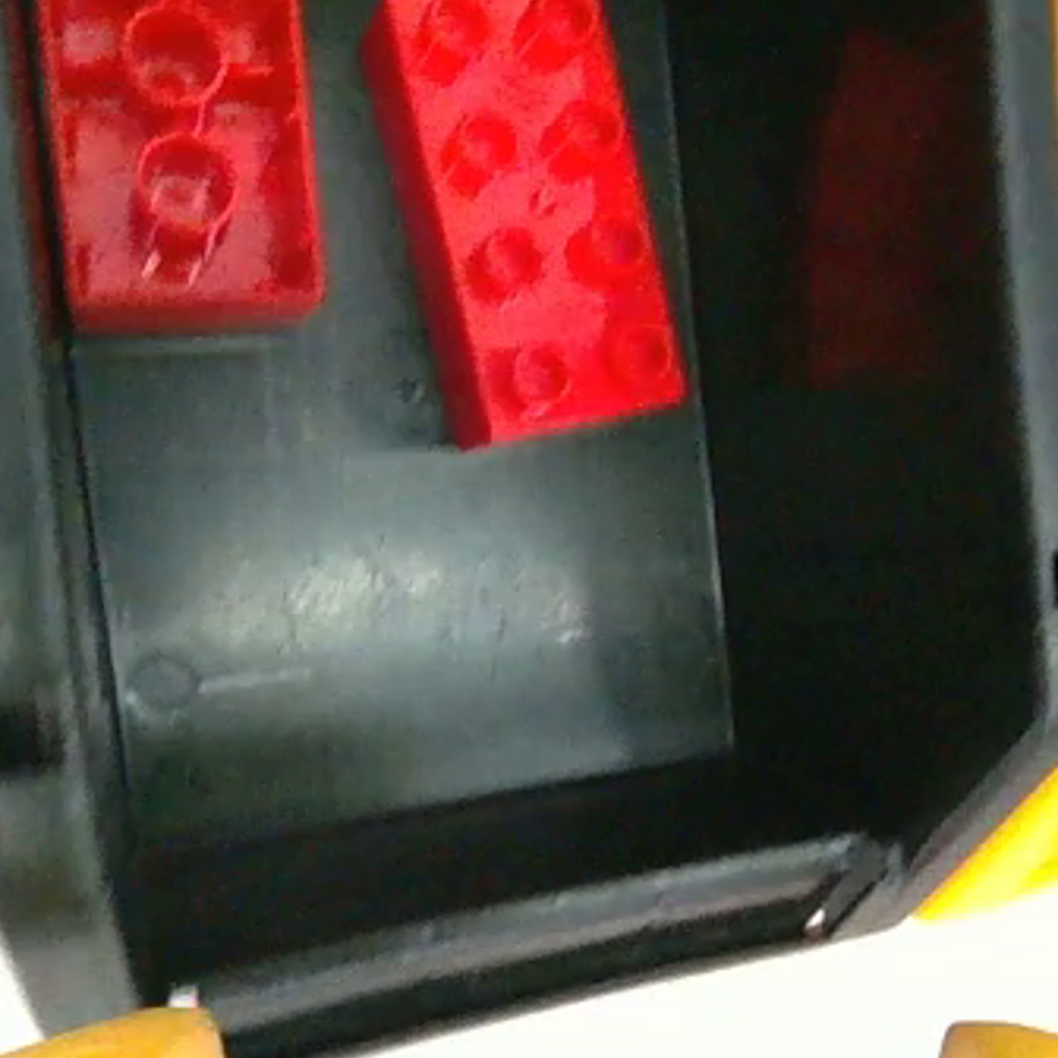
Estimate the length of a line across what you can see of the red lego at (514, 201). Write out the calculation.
Real span ~ 3.4 cm
Edge pixels: (408, 224), (636, 175)
Span in pixels = sqrt((636 - 408)**2 + (224 - 175)**2) = 233 px
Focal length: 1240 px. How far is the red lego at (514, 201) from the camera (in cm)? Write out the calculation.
Distance from the camera = focal length * real span / span in pixels = 1240 * 3.4 / 233 = 18.1 cm
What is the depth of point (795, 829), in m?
0.179
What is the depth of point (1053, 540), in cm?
14.1
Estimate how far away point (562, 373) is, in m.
0.177
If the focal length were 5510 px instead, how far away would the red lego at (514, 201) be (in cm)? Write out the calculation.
Distance from the camera = focal length * real span / span in pixels = 5510 * 3.4 / 233 = 80.4 cm
